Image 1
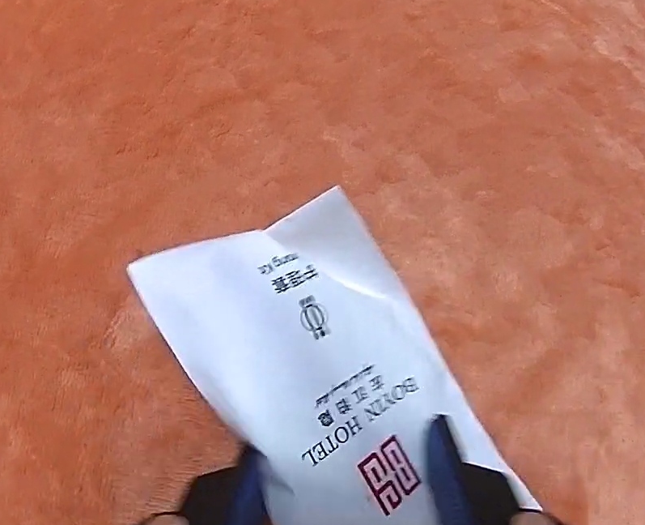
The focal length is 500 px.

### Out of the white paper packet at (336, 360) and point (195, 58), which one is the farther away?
point (195, 58)

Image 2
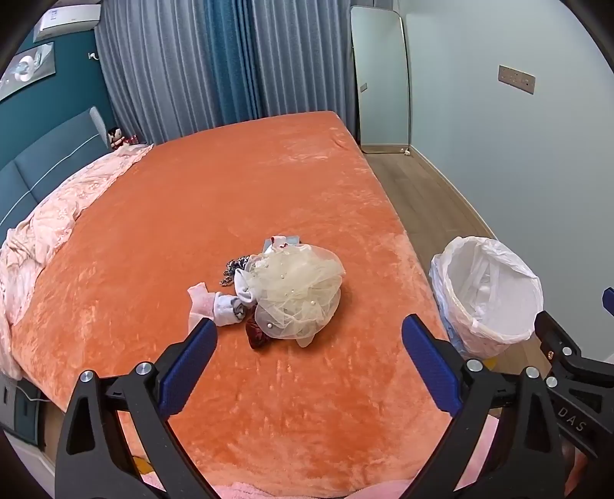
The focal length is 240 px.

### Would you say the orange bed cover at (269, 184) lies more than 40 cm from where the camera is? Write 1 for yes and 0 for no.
1

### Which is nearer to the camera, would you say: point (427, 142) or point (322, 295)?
point (322, 295)

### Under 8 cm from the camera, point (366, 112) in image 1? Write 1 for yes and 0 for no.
0

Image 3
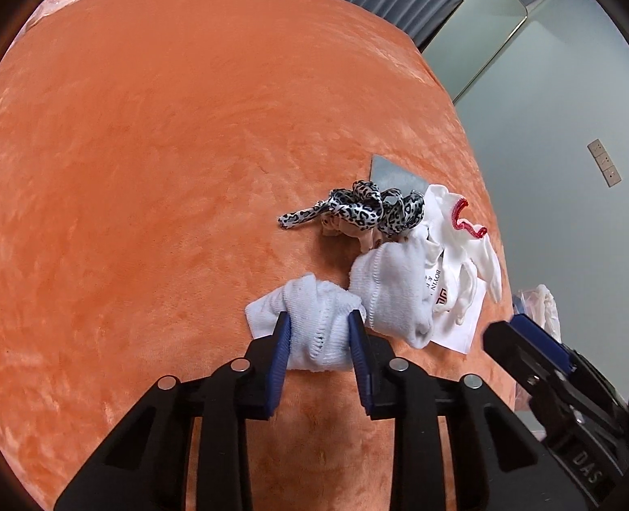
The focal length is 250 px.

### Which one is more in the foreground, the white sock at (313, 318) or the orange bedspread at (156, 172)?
white sock

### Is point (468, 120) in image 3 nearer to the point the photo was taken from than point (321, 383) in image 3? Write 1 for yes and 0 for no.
0

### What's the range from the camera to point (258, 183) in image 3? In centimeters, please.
18

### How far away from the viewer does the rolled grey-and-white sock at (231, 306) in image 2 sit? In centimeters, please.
35

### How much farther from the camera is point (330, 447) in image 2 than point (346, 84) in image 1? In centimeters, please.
6

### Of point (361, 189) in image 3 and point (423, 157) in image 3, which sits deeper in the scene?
point (423, 157) in image 3

